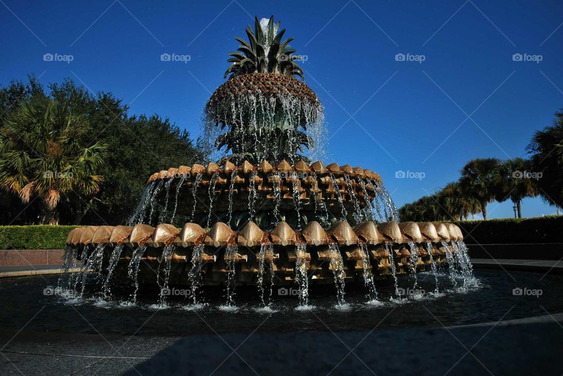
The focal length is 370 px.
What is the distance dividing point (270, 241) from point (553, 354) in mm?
3028

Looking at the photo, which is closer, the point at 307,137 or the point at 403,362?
the point at 403,362

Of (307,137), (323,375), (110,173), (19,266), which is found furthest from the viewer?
(110,173)

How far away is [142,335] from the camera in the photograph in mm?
2809

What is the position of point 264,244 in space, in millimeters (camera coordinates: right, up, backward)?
(-205, -693, -4527)

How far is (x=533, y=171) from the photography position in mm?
22750

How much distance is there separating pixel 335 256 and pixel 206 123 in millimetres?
6394

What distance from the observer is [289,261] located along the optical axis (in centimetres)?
457

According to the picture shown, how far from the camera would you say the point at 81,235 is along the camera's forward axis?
5730 millimetres

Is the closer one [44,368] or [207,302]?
[44,368]

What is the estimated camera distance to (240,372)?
197cm

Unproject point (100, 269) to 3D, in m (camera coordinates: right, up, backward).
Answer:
(-2.68, -1.20, -5.48)

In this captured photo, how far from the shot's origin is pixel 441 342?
219cm

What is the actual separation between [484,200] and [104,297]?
1547 inches

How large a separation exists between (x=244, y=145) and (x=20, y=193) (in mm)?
15950

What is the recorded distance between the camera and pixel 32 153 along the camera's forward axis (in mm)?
20000

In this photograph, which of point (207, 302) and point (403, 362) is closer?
point (403, 362)

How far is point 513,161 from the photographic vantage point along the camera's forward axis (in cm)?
3497

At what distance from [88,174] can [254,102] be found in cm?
1606

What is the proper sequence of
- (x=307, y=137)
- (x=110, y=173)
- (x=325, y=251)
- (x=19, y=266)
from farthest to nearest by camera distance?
(x=110, y=173)
(x=19, y=266)
(x=307, y=137)
(x=325, y=251)

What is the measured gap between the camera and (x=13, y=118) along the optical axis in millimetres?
20500

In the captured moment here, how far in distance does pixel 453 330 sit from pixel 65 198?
27638 millimetres

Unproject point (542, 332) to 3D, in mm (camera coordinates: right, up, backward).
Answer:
(1571, -871, -2227)
